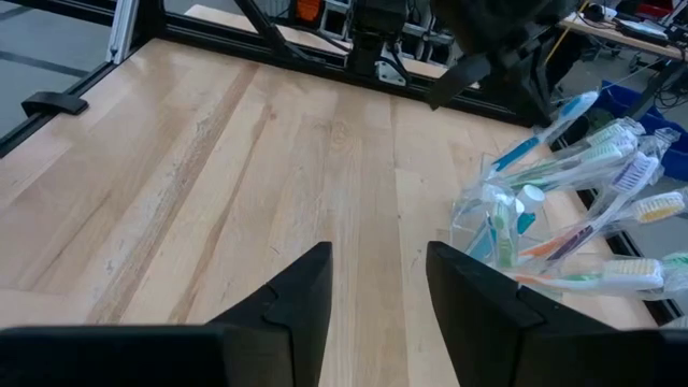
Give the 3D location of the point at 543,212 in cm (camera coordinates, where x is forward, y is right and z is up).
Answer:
(48.3, 27.6, -2.3)

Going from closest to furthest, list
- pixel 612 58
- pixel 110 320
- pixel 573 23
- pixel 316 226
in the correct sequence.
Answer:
pixel 110 320
pixel 316 226
pixel 573 23
pixel 612 58

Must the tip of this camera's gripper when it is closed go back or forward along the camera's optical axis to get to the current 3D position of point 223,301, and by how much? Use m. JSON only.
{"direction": "forward", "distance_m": 0.188}

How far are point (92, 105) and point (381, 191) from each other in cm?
38.0

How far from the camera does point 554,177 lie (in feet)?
1.10

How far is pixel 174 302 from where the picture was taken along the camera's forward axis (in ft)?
0.94

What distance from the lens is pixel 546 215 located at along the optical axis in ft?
1.58

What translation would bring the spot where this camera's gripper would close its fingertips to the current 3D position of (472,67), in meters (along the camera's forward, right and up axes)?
(0.170, 0.091, 0.122)

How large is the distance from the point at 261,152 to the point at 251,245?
0.482 ft

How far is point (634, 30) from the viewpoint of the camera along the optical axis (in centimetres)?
190.3

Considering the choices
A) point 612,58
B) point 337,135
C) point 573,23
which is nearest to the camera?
point 337,135

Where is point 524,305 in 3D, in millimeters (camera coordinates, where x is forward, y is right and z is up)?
(65, 34, -21)

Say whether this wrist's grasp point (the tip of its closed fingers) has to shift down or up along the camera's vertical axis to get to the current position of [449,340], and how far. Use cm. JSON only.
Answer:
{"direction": "down", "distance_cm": 1.8}

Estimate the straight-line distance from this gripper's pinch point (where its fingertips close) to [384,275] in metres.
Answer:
0.25

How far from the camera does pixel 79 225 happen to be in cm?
31.5

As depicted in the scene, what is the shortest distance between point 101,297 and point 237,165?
0.20 meters

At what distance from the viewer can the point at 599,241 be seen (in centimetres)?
46.6

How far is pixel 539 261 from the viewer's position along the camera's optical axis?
11.93 inches

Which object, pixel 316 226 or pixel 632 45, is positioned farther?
pixel 632 45

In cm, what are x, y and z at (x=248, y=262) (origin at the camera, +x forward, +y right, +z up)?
(32.8, -9.2, -6.3)

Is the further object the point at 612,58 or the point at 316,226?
the point at 612,58

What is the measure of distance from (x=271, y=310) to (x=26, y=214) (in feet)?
1.22

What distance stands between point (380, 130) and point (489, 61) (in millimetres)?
249

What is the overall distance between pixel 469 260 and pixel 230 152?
0.39 m

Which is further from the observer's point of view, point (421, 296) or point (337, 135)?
point (337, 135)

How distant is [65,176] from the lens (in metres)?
0.35

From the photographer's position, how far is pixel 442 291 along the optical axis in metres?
0.09
